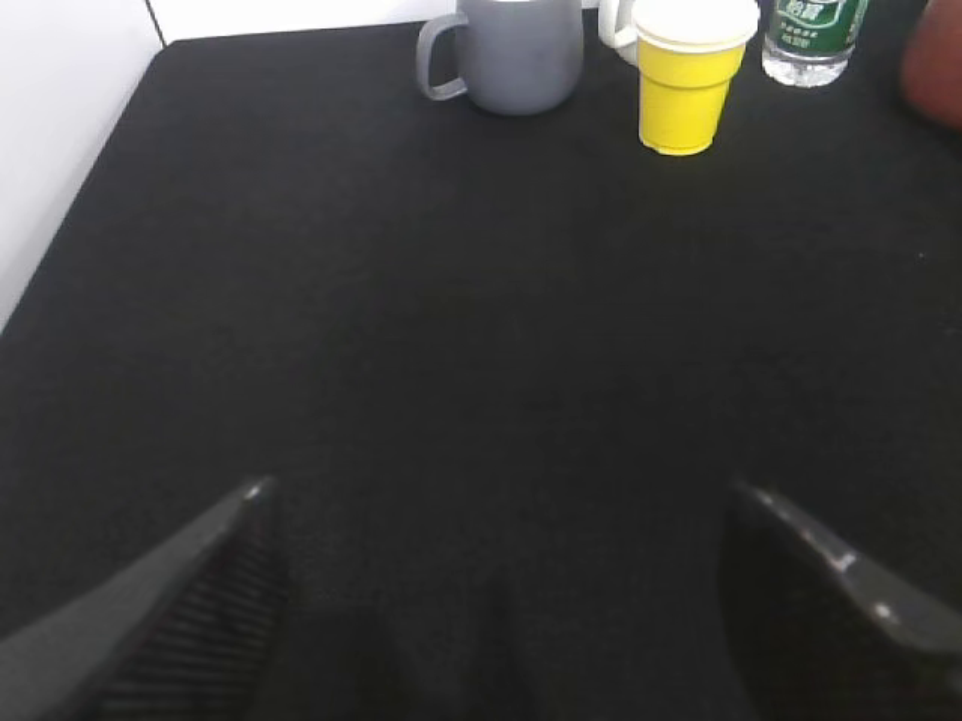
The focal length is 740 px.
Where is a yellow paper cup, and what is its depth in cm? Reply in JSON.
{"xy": [690, 77], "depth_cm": 42.4}
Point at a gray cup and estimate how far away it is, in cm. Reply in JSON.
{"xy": [511, 53], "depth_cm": 45.8}
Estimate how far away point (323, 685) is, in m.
0.264
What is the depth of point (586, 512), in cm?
30.3
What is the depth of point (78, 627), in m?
0.071
